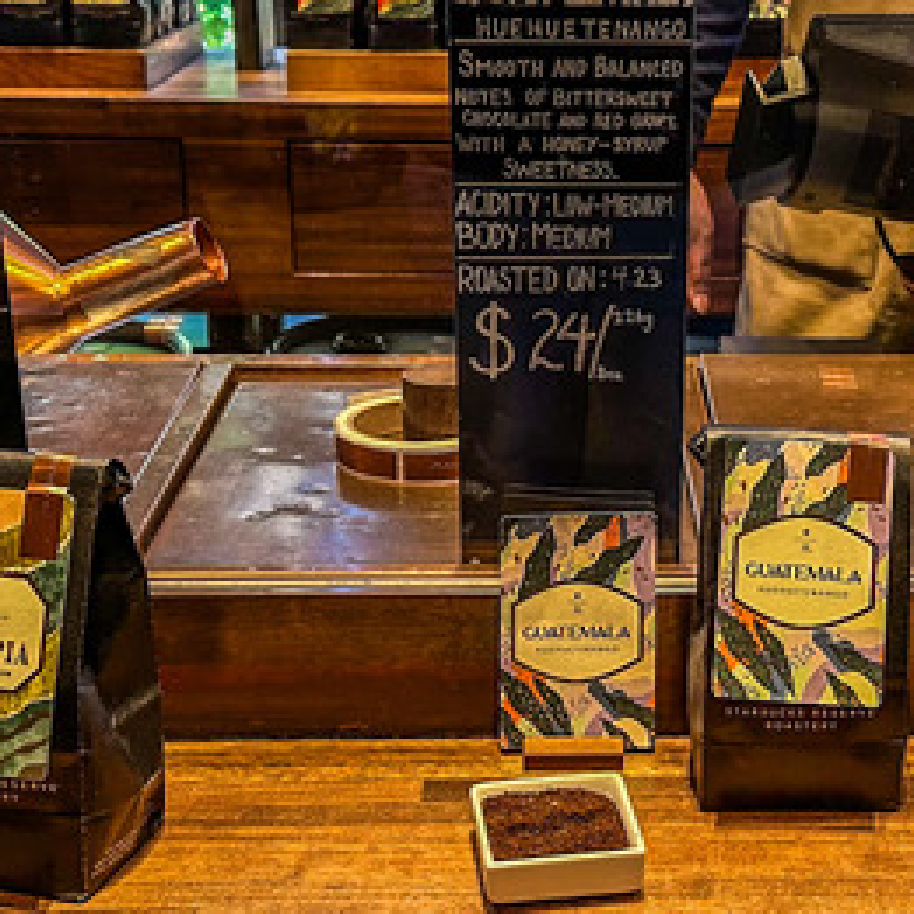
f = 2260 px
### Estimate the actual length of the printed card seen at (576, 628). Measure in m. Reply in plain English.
Measured along its longest side, the printed card seen at (576, 628) is about 0.12 m.

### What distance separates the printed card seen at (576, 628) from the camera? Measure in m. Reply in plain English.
The printed card seen at (576, 628) is at a depth of 1.21 m.

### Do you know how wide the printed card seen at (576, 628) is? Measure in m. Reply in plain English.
From the image, the width of the printed card seen at (576, 628) is estimated at 0.08 m.

